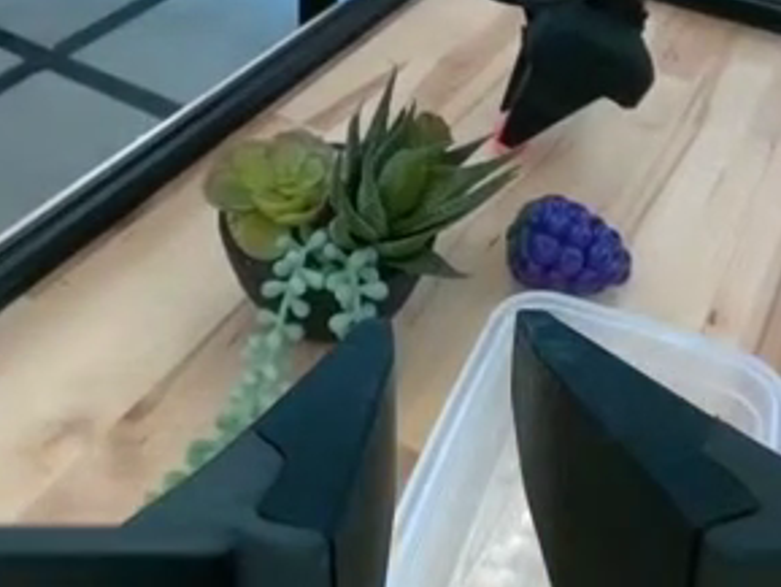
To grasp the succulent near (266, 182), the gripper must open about 5.8 cm.
